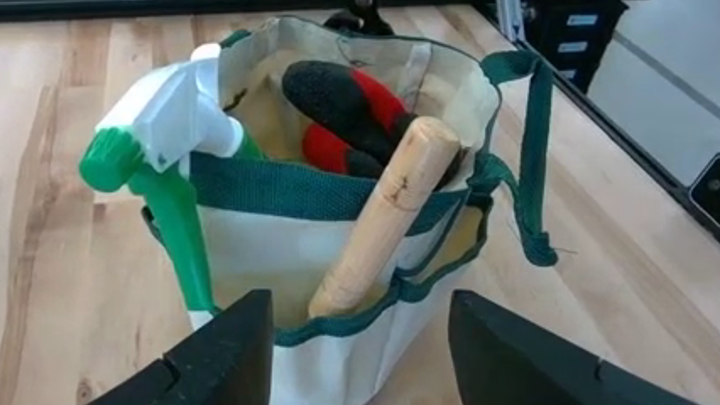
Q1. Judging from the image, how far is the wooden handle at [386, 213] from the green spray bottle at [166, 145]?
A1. 74 mm

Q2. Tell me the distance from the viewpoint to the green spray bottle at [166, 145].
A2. 164 mm

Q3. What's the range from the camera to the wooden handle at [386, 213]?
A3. 184 mm

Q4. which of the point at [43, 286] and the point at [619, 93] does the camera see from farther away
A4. The point at [619, 93]

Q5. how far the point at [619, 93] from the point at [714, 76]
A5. 568 mm

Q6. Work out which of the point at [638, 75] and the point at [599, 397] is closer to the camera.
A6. The point at [599, 397]

